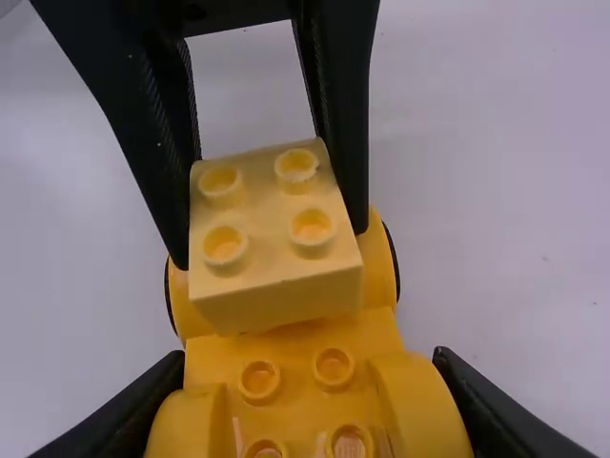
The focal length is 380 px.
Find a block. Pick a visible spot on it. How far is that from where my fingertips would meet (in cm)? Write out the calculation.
Where the fingertips would meet: pixel (308, 370), depth ≈ 9.5 cm
Block: pixel (276, 260), depth ≈ 7.3 cm
Forward = object depth − fingertip depth = 7.3 − 9.5 = -2.2 cm
Right of the fingertips ≈ -0.6 cm
Down from the fingertips ≈ -3.0 cm
Straight-line distance = √(forward² + right² + down²) = √((-2.2)² + (-0.6)² + (-3.0)²) = 3.8 cm
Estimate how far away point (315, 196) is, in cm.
8.0
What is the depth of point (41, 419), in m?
0.103
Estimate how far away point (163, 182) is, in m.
0.076
